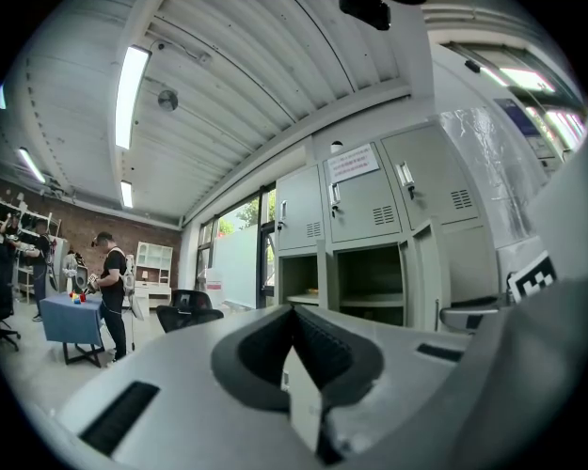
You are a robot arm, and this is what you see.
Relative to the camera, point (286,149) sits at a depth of 62 inches.
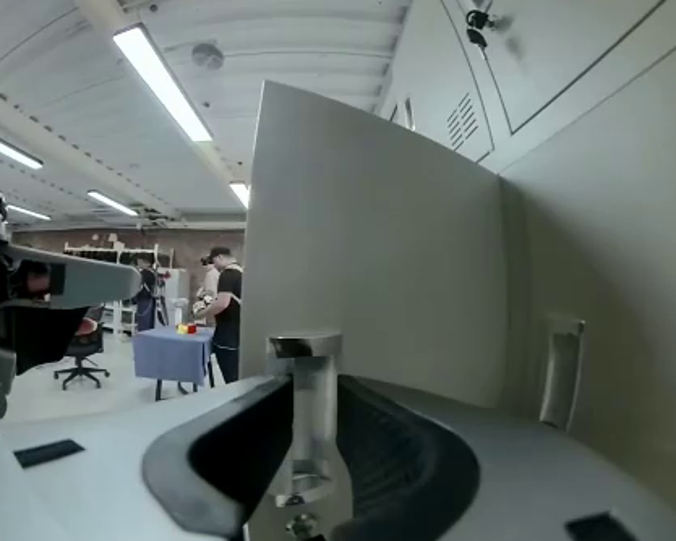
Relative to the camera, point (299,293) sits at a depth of 5 inches.
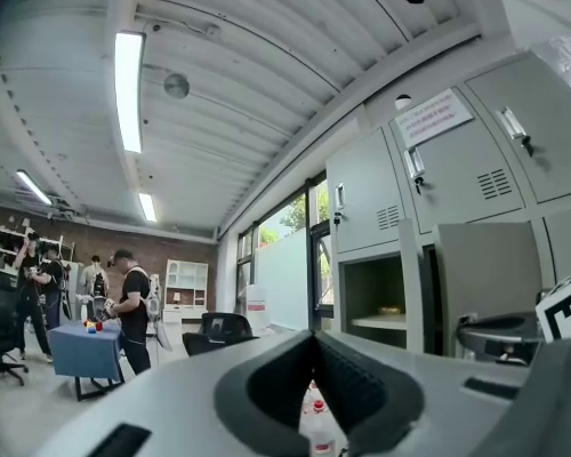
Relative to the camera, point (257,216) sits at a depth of 129 inches.
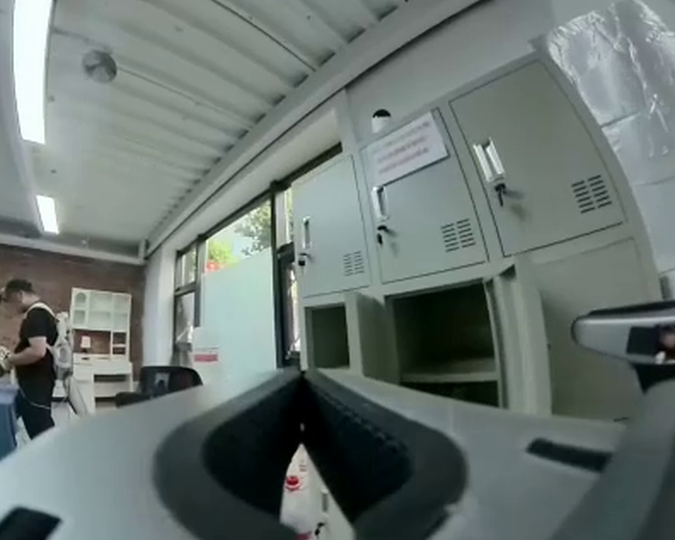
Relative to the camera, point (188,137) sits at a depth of 72 inches.
